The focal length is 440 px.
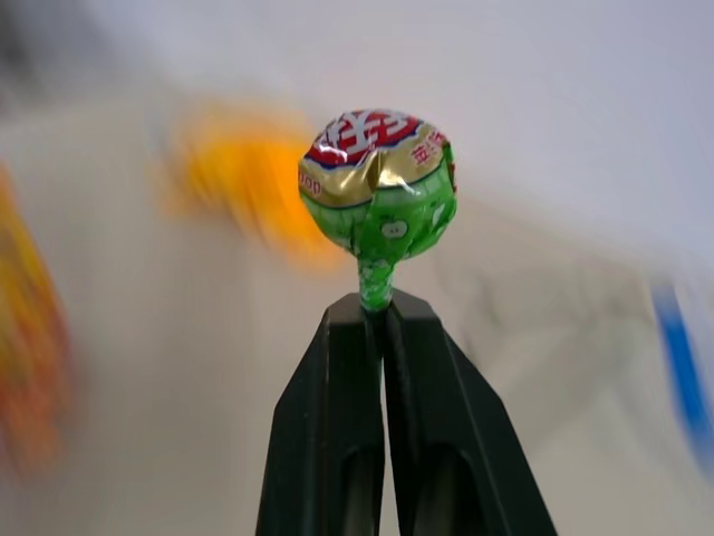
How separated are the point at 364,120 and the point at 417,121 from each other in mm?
10

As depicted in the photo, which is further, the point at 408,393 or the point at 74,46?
the point at 74,46

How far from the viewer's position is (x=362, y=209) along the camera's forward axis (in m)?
0.075

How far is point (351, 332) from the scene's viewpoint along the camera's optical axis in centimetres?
7.8

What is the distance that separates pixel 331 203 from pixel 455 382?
36 mm

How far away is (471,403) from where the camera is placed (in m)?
0.064

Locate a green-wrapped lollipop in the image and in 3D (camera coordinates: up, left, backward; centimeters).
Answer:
(379, 188), at (1.3, -0.5, -7.4)

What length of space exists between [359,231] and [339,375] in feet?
0.081

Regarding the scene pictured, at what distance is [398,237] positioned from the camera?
3.03 inches

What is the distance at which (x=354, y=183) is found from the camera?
76mm

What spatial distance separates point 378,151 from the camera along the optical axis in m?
0.077

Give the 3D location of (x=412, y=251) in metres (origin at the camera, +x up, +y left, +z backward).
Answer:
(0.003, -0.012, -0.081)

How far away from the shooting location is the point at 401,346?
0.073m

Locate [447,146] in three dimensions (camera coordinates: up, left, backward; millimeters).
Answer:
(23, -19, -82)

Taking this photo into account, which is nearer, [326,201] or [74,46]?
[326,201]

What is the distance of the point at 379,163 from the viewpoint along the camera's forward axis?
7.6cm

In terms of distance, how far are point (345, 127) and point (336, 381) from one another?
47 mm
